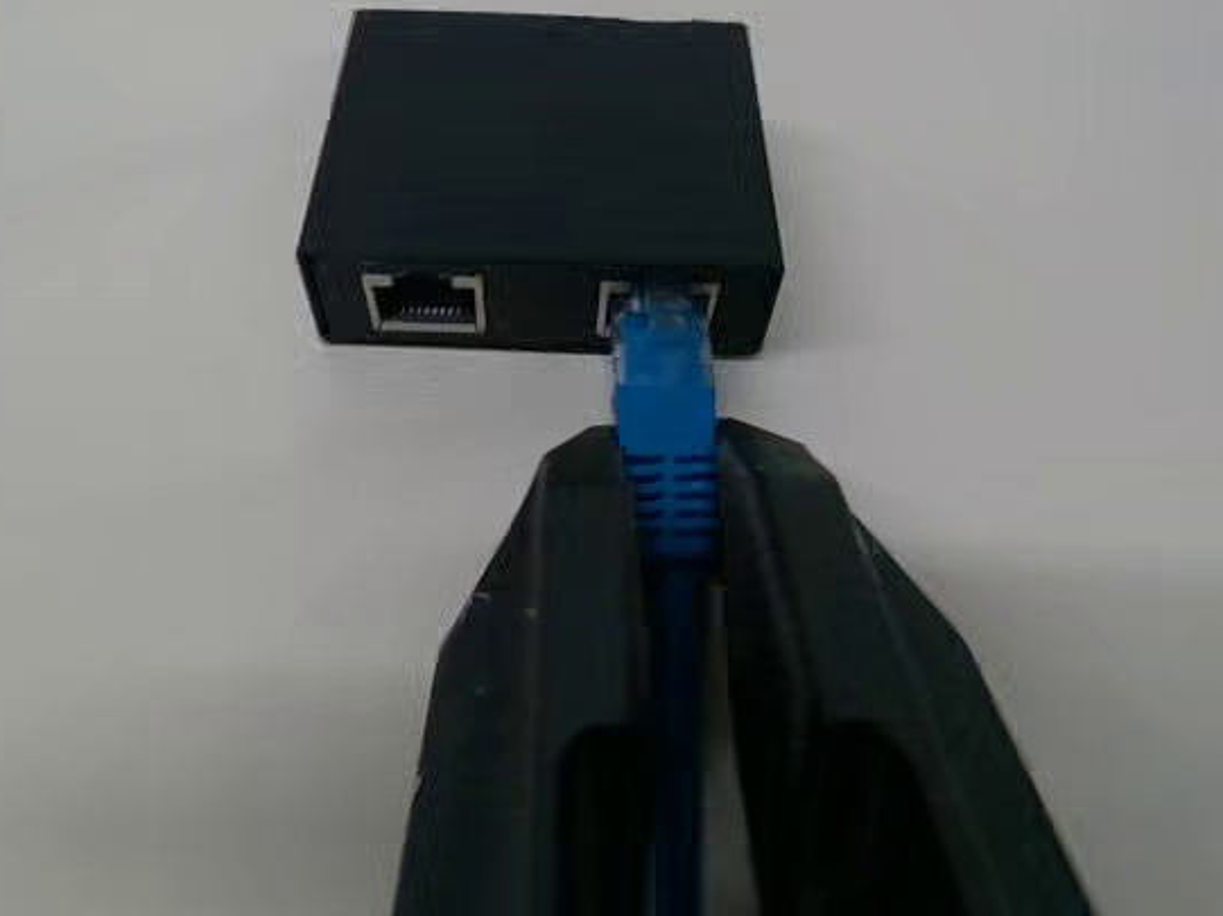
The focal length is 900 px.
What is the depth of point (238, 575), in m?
0.100
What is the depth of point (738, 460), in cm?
8.0
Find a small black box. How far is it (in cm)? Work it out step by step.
Location: (525, 168)
Edges: (317, 175), (769, 190)
Span in pixels = √((769 - 317)² + (190 - 175)²) = 452 px
Actual span ≈ 5.7 cm
Depth = focal length · actual span / span in pixels = 900 · 5.7 / 452 = 11.3 cm
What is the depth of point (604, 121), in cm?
11.7
